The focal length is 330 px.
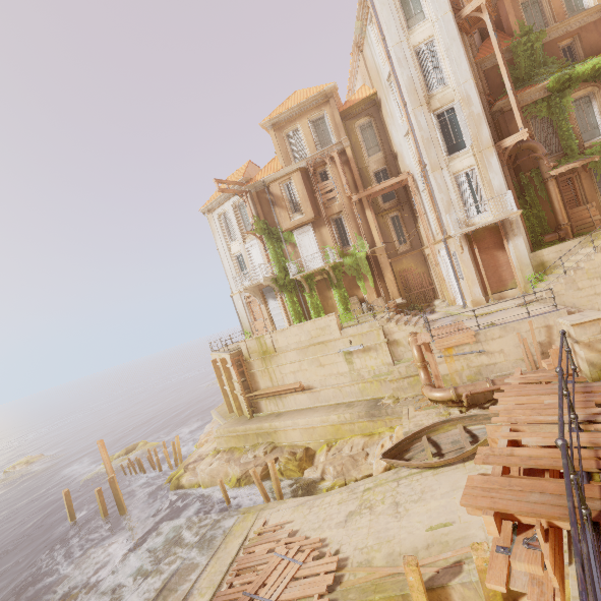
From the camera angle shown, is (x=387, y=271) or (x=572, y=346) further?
(x=387, y=271)

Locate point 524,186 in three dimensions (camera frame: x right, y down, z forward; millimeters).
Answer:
(13404, -6795, 19635)

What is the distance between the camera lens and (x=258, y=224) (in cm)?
2700

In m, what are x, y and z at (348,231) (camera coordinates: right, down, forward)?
(3.73, -5.35, 25.49)

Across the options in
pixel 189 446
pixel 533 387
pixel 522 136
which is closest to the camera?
pixel 533 387

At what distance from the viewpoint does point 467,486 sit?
421 cm

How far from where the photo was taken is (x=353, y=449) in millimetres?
17492

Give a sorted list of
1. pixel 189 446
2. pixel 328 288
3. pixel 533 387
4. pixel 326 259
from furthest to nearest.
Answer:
pixel 189 446 → pixel 328 288 → pixel 326 259 → pixel 533 387

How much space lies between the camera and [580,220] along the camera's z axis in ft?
63.8

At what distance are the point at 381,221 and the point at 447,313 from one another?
941 centimetres

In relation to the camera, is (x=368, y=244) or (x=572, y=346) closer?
(x=572, y=346)

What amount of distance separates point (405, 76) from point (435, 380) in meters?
17.5

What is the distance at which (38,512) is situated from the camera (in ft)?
98.1

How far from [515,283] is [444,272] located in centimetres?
445

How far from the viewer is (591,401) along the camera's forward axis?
520cm

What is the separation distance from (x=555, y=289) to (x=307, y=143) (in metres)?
19.3

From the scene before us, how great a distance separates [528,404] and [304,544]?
35.6 feet

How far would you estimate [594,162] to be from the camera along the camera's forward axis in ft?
62.4

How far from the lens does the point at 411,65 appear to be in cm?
1941

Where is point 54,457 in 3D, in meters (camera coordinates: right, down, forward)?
(-36.54, 23.31, 47.83)

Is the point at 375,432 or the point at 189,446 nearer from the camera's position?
the point at 375,432

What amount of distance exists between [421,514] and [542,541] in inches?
364

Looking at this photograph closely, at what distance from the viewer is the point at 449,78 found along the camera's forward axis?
18.9 meters
